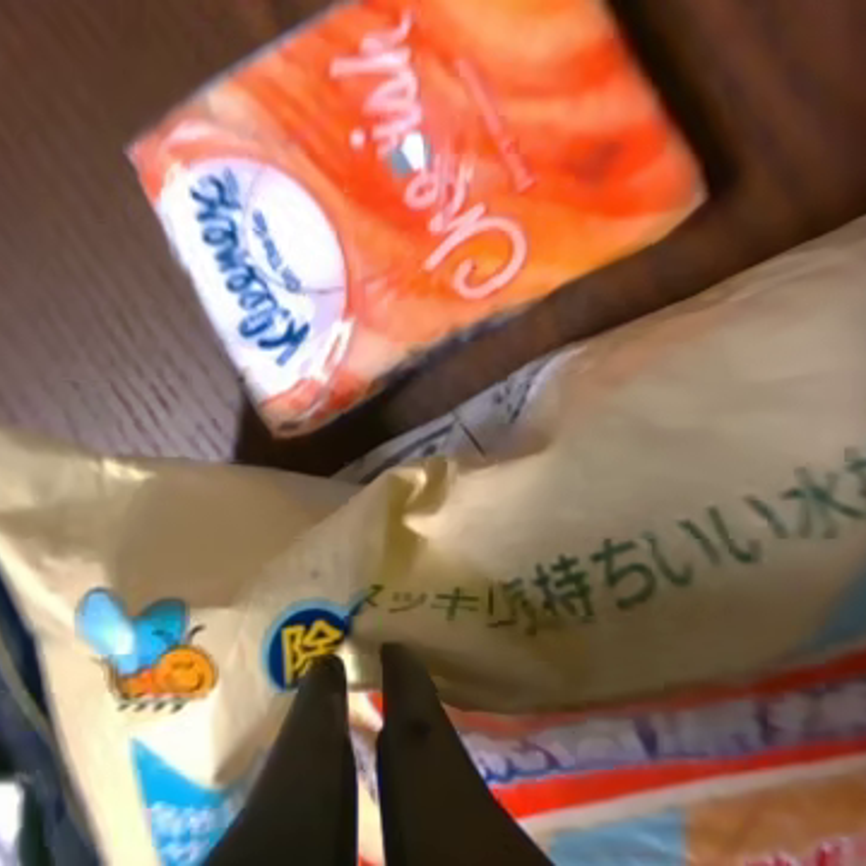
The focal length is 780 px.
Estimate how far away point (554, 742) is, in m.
0.10
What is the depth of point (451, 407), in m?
0.14
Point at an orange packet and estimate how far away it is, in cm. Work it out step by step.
Pixel: (431, 157)
Edges: (197, 288), (626, 50)
Span in the image = sqrt((626 - 197)^2 + (288 - 50)^2) = 491 px
Real span ≈ 6.8 cm
Distance from the camera = focal length * real span / span in the image = 780 * 6.8 / 491 = 10.8 cm
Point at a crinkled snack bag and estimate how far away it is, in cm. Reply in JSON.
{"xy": [795, 472], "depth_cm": 9.8}
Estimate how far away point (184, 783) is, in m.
0.09
